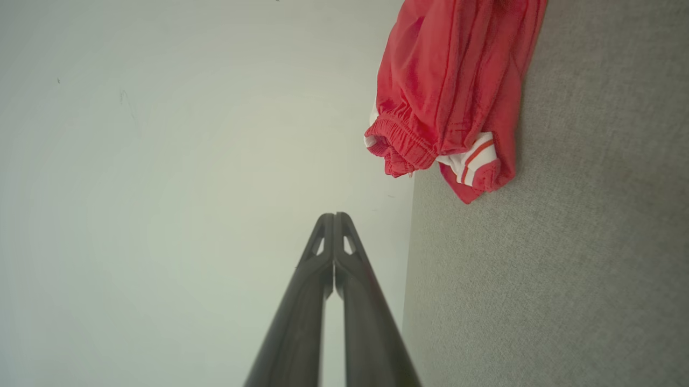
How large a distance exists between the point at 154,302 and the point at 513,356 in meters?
0.842

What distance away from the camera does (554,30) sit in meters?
0.152

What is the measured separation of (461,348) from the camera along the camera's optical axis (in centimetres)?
28.3

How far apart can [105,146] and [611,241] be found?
2.517ft

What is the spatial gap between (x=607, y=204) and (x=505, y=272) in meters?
0.094

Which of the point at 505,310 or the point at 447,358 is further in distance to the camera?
the point at 447,358

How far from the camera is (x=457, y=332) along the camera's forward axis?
0.294 m

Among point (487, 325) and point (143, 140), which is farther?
point (143, 140)

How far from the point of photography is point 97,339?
2.342ft

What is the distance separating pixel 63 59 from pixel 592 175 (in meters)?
0.786

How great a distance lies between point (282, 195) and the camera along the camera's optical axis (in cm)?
59.8

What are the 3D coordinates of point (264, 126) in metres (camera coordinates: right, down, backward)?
(-0.164, -0.176, -0.533)

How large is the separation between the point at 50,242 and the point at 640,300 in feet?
3.219

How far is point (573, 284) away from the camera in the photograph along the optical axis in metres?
0.151

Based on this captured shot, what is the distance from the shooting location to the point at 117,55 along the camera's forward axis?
0.467 meters

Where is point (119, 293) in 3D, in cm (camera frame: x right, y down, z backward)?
(-58.5, 20.8, -66.3)

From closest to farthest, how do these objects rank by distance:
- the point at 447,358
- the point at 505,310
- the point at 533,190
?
the point at 533,190
the point at 505,310
the point at 447,358

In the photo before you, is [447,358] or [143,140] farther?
[143,140]

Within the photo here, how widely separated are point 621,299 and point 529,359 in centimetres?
8.8

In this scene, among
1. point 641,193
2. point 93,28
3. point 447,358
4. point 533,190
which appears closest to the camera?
point 641,193

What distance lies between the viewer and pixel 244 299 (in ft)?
2.377

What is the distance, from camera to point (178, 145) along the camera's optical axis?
544 millimetres

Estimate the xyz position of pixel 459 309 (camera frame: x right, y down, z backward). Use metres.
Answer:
(0.124, 0.105, -0.285)
